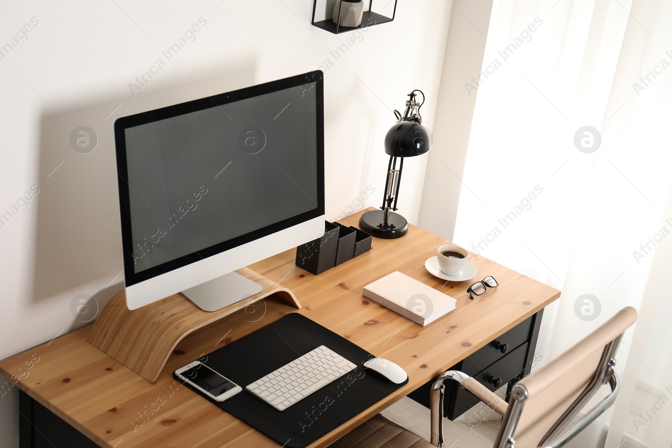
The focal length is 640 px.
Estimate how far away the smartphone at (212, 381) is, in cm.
146.9
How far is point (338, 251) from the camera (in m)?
1.974
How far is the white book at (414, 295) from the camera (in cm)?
183.4
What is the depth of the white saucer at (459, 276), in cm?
201.2
